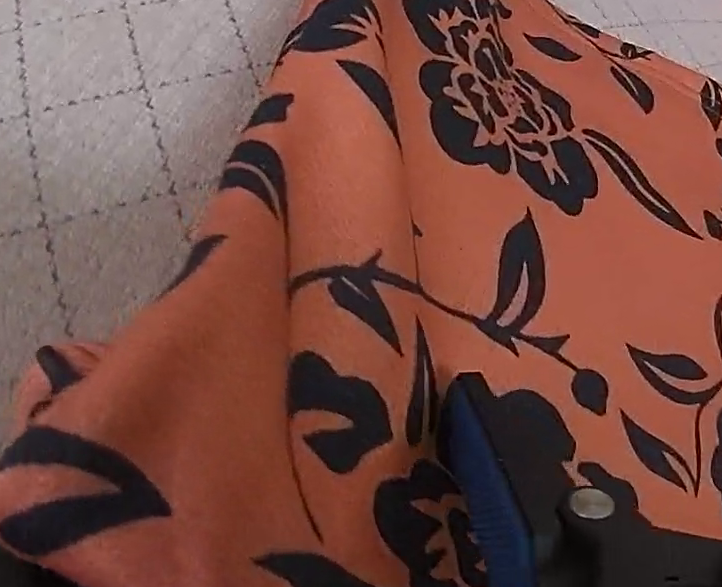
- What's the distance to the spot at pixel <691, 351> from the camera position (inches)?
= 6.3
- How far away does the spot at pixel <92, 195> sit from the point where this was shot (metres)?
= 0.142
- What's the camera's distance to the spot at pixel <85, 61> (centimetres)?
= 15.7
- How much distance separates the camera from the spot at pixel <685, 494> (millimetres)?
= 139
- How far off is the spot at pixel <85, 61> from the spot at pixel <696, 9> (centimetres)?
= 39.8
